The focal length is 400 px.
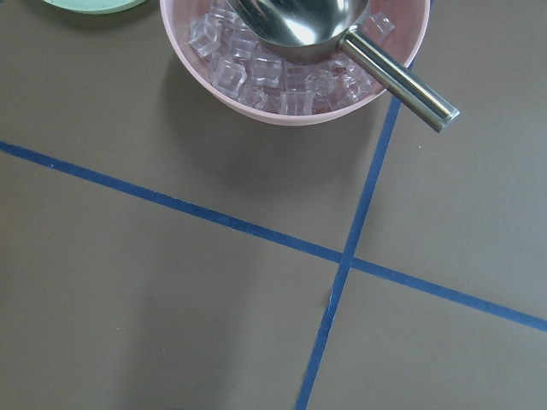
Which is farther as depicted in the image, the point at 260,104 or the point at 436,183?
the point at 436,183

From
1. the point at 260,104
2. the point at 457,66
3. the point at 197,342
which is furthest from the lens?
the point at 457,66

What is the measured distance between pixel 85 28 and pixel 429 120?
1.085 ft

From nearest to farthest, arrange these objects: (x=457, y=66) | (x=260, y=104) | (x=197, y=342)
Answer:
(x=260, y=104) < (x=197, y=342) < (x=457, y=66)

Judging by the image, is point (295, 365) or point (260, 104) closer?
point (260, 104)

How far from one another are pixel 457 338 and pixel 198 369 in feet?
0.781

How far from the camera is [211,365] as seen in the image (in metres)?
0.355

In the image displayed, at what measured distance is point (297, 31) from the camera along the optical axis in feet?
0.918

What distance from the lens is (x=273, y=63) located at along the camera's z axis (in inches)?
13.00

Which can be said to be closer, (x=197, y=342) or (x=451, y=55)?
(x=197, y=342)

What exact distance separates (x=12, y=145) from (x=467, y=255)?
439 mm

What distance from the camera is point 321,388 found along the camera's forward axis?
1.167 feet

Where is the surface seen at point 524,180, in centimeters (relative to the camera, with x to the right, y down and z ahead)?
(24.0, -2.2, 37.9)

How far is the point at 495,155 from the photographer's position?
1.249 ft

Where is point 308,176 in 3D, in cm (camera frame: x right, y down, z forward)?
(3.2, -2.6, 37.4)

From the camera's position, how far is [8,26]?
0.380 metres

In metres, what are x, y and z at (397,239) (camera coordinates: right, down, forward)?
(0.116, 0.034, 0.371)

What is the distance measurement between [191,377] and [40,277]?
0.165 metres

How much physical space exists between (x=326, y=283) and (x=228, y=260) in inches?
3.67

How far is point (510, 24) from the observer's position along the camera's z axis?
1.295 feet

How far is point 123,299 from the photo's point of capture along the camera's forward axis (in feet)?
1.176

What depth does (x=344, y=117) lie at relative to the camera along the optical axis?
380 millimetres

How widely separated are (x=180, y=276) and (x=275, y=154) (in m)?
0.144
